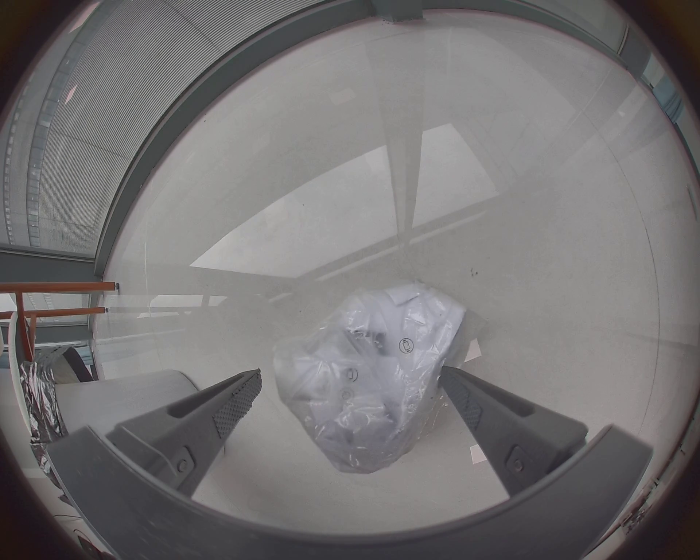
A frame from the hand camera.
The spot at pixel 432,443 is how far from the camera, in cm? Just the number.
12.0

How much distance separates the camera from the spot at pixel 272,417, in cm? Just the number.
16.5

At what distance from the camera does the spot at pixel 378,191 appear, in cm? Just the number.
14.2

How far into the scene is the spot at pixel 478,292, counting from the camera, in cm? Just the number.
11.7

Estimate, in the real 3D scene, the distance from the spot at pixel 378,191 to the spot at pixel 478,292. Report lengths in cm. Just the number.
10.6

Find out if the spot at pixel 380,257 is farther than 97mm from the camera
Yes.

